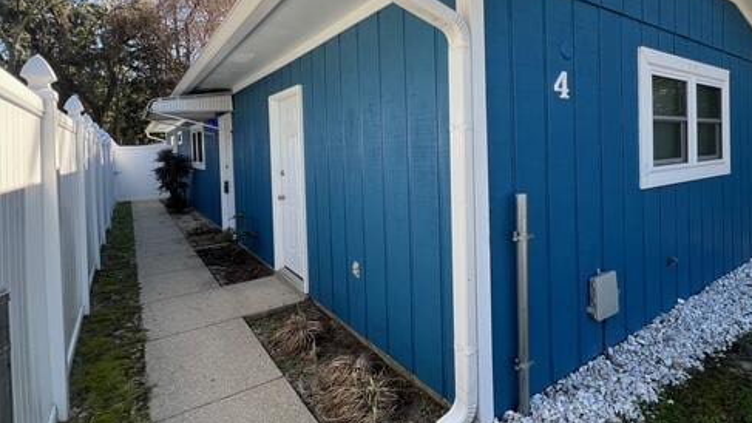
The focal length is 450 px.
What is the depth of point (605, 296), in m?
2.959
